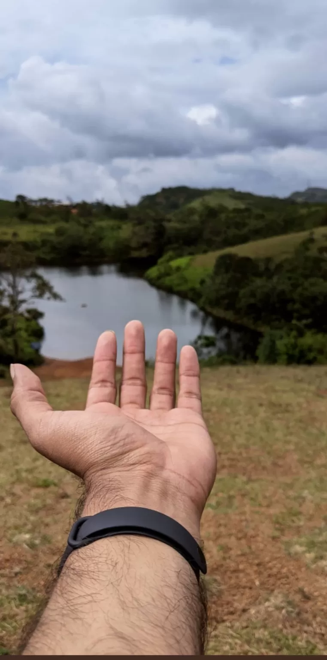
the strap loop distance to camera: 29.5 cm
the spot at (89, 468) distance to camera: 36.2 cm
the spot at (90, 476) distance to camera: 35.8 cm
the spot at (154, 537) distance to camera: 29.6 cm
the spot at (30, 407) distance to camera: 39.8 cm
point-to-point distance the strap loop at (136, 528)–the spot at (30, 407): 13.5 cm
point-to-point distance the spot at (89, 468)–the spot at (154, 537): 7.9 cm
